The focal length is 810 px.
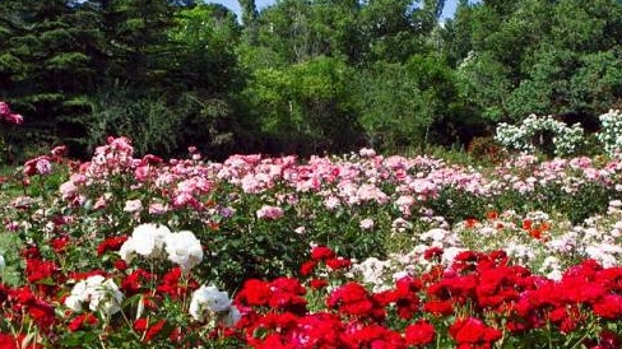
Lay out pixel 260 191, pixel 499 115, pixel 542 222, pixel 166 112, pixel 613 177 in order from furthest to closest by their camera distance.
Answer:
pixel 499 115 → pixel 166 112 → pixel 613 177 → pixel 542 222 → pixel 260 191

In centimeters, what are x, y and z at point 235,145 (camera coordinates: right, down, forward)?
(-181, -69, 1929)

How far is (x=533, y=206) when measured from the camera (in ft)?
29.0

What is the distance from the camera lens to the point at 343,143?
75.4ft

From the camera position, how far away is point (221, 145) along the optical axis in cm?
1906

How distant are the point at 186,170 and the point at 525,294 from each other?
15.9 feet

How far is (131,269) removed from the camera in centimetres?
395

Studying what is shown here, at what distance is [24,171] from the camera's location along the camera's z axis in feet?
16.9

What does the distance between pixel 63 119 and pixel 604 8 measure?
1674cm

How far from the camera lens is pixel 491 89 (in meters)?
24.7

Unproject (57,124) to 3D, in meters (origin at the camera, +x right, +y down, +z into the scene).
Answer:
(-6.02, -1.20, 19.21)

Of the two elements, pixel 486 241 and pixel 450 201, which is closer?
pixel 486 241

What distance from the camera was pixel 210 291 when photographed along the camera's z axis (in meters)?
2.39

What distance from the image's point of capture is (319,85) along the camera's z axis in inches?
896

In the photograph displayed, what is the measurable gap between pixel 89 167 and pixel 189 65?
14736 millimetres

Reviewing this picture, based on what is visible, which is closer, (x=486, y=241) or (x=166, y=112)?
(x=486, y=241)

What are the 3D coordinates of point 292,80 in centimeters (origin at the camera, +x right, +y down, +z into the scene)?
(-52, -266, 2291)

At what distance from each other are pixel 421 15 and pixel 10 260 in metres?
28.2

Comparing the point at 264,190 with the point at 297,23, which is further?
the point at 297,23

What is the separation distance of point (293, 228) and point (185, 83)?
14747 mm

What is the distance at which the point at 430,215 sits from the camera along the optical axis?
7.12 metres

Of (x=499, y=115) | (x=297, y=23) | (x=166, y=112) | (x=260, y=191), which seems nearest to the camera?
(x=260, y=191)

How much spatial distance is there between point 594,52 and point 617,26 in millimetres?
1648
